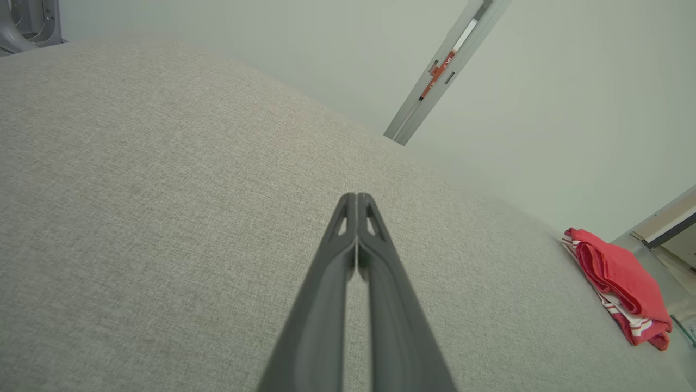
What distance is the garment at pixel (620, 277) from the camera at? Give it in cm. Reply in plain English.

In this image, the depth of the garment at pixel (620, 277) is roughly 43.8cm.

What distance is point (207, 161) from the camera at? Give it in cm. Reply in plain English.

In this image, the depth of point (207, 161) is roughly 24.1cm.

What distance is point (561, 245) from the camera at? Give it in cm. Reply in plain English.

In this image, the depth of point (561, 245) is roughly 52.9cm.

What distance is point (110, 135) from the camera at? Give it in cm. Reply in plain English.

In this image, the depth of point (110, 135) is roughly 21.4cm.

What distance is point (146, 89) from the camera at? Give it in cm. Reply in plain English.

In this image, the depth of point (146, 89) is roughly 27.7cm.

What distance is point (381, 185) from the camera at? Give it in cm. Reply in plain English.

In this image, the depth of point (381, 185) is roughly 34.3cm.

